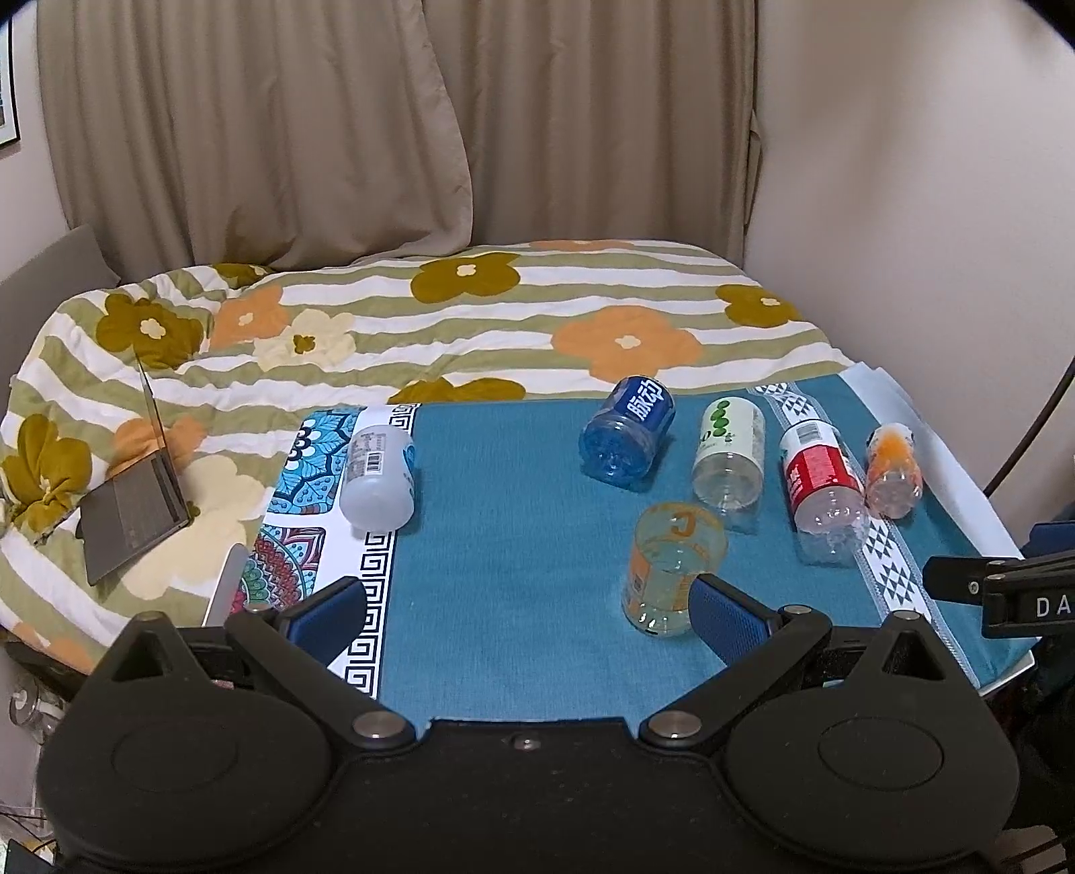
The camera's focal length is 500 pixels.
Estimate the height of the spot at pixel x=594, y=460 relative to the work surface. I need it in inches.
0.8 inches

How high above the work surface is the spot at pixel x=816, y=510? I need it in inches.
1.5 inches

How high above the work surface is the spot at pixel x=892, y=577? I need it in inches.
0.0 inches

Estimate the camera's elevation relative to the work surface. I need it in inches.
12.4 inches

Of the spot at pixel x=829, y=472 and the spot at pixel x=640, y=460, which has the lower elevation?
the spot at pixel x=640, y=460

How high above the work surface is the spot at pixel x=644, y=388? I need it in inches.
2.4 inches

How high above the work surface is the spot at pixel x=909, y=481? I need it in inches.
1.9 inches

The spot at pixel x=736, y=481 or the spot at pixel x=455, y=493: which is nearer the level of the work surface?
the spot at pixel x=455, y=493

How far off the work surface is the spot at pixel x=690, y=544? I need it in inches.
3.0 inches

